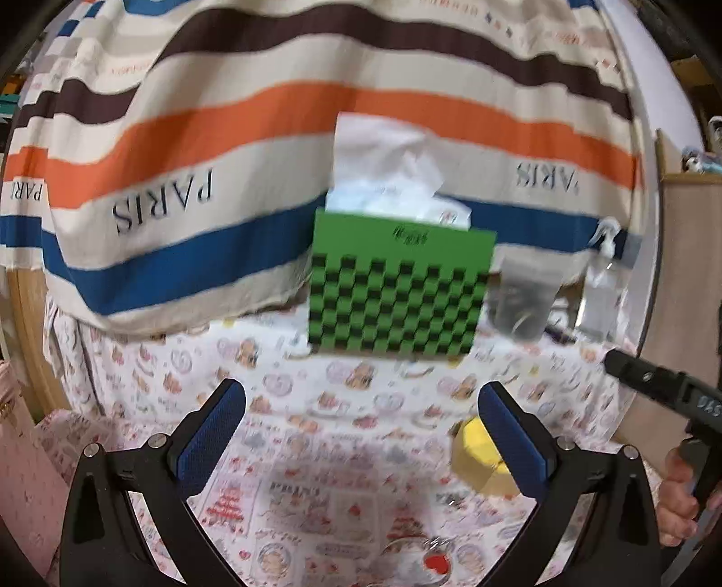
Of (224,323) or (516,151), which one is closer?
(224,323)

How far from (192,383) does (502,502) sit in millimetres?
401

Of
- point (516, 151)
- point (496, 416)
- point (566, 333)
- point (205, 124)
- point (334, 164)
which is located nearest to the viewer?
point (496, 416)

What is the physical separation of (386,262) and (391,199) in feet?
0.23

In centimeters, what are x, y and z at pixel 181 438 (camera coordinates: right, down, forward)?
(-5.4, 4.1, 6.4)

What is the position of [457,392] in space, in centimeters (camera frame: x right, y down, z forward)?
(12.2, 11.2, 31.5)

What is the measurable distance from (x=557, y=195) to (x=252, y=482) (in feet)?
1.76

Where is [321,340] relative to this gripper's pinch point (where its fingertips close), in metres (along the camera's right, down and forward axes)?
(-0.037, 0.003, 0.138)

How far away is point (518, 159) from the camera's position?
0.33 meters

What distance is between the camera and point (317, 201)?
295 mm

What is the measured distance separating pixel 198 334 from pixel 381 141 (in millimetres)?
299

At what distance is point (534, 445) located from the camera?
61 millimetres

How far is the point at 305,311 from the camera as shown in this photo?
34.5 centimetres

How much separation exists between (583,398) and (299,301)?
1.597 ft

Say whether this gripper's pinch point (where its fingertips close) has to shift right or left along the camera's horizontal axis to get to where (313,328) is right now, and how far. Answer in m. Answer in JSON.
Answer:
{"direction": "left", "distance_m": 0.044}

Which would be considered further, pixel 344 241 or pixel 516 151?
pixel 516 151

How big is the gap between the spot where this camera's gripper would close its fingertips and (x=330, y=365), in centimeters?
17.3

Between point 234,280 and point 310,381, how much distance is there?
140 millimetres

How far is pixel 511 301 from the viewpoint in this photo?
1.077ft

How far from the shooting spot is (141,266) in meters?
0.23

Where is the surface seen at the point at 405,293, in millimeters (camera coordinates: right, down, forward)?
(43, -7, 256)

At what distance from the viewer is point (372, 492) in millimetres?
240

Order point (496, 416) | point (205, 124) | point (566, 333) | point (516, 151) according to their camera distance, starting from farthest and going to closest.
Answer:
point (566, 333) → point (516, 151) → point (205, 124) → point (496, 416)

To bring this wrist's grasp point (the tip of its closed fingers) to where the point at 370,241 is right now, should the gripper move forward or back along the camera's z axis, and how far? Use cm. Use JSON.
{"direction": "forward", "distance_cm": 10.8}

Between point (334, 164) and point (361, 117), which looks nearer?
point (361, 117)

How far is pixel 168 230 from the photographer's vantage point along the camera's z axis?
0.771 ft

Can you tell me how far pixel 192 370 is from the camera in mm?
294
